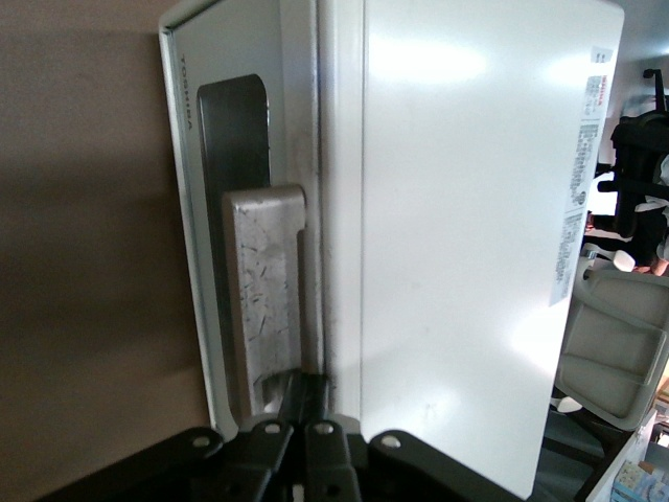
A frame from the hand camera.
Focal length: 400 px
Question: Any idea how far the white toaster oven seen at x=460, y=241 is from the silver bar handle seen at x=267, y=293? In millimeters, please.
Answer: 90 mm

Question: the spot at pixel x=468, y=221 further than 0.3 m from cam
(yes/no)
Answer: no

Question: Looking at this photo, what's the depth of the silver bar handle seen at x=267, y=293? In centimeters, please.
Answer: 14.4 cm

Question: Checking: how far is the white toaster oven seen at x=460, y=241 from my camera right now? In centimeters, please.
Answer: 18.0 cm

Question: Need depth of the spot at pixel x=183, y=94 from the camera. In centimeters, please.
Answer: 24.1 cm

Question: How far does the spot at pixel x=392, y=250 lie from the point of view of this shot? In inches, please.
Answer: 6.1 in

